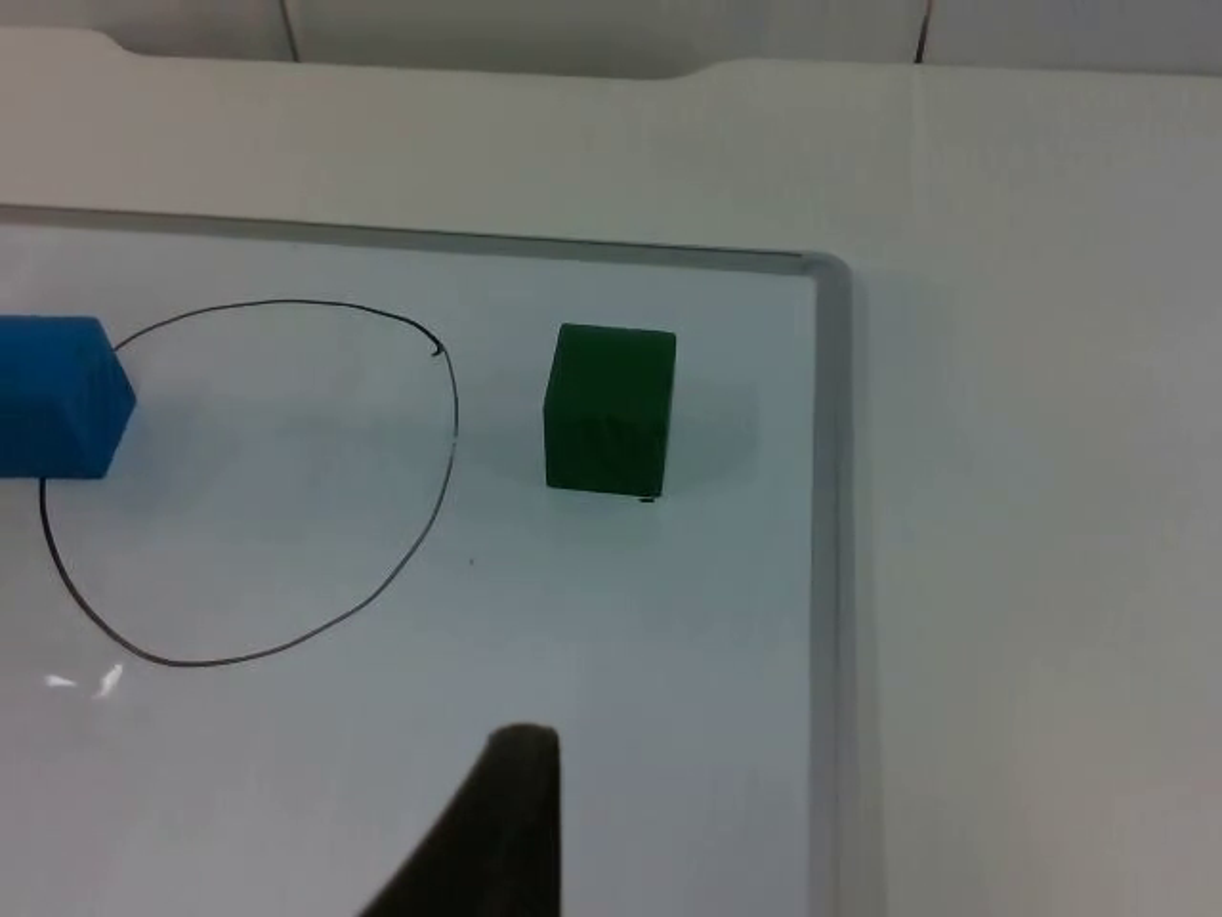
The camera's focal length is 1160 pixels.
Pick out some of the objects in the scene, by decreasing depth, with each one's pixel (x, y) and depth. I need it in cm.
whiteboard: [272, 465]; 50.0 cm
blue cube: [67, 400]; 46.4 cm
green cube: [610, 390]; 45.5 cm

